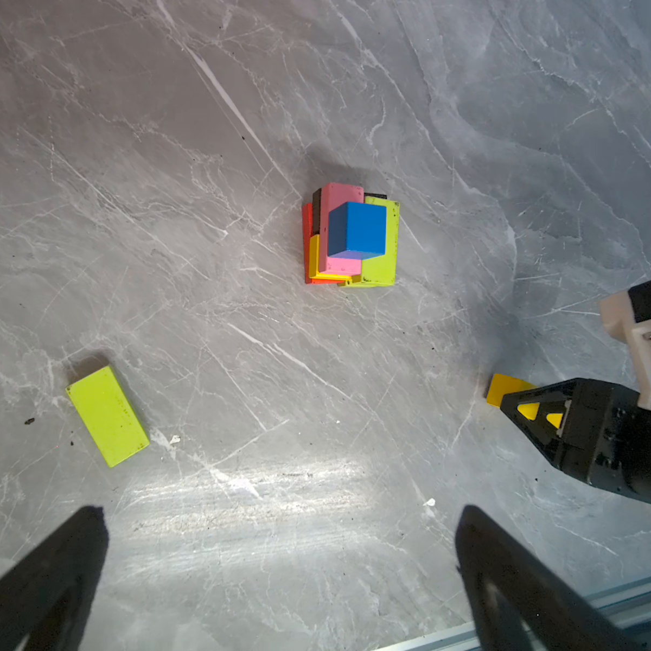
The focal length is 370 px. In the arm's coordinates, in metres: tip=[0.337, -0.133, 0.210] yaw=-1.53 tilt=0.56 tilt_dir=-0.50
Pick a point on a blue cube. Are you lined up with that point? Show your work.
Blue cube: pixel (357, 222)
Spot straight below the gripper: (199, 392)
Gap right in the image ≈ 0.093 m
Gap up in the image ≈ 0.109 m
Image right, in the arm's axes = (cos(yaw), sin(yaw)) = (cos(-1.53), sin(-1.53)) = (0.041, -0.999)
Image up, in the arm's axes = (-sin(yaw), cos(yaw)) = (0.999, 0.041)
Move = gap right × image right + gap up × image up = 0.093 × (0.041, -0.999) + 0.109 × (0.999, 0.041) = (0.113, -0.088) m
Goal = tip + move = (0.337, -0.133) + (0.113, -0.088) = (0.450, -0.221) m
Distance to move = √(0.113² + (-0.088)²) = 0.143 m
Lined up (within 0.02 m)? 0.143 ≥ 0.02, so no
